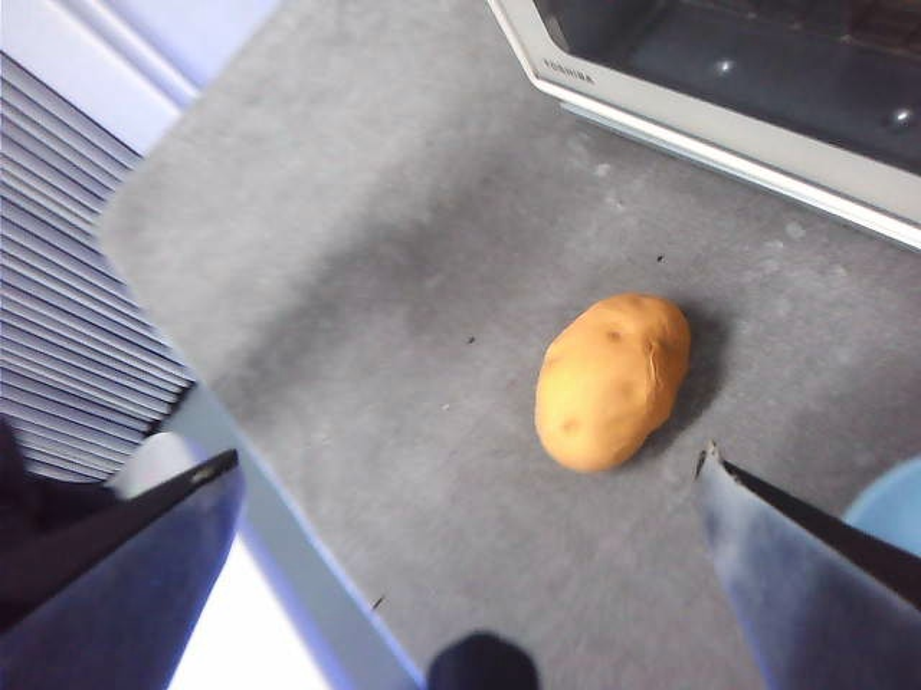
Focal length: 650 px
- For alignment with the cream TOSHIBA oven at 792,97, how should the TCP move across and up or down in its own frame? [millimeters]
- You'd move 134 millimeters to the right and 70 millimeters up.
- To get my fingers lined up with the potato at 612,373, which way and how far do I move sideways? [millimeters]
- Maybe 65 millimeters to the right.
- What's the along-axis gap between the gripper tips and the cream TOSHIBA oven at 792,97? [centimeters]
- It's 17.5 centimeters.
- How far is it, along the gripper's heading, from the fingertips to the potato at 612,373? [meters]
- 0.156 meters along the approach axis.
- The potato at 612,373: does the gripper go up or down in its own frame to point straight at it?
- In the tool frame, pointing straight at the potato at 612,373 requires the gripper to move down.
